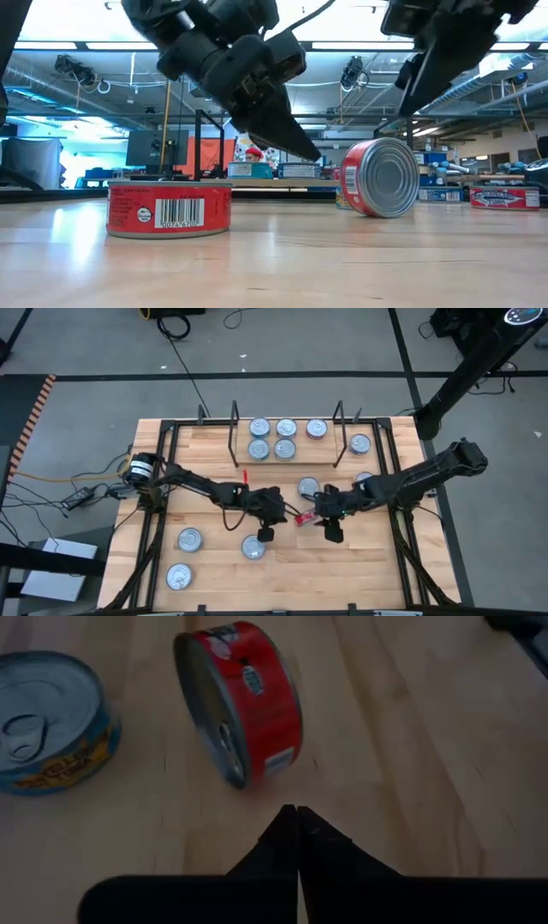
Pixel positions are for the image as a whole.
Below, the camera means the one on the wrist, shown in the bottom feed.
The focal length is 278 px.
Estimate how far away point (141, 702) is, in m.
0.202
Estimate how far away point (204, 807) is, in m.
0.171
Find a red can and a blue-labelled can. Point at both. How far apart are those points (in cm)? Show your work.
Red can: pixel (244, 702), depth ≈ 12.0 cm
Blue-labelled can: pixel (47, 719), depth ≈ 15.4 cm
Offset in the image plane ≈ 11.5 cm
Depth offset = 15.4 − 12.0 = 3.4 cm
Straight-line distance = √(offset in the image plane² + depth offset²) = √(11.5² + 3.4²) = 12.0 cm
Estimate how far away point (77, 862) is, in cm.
15.0
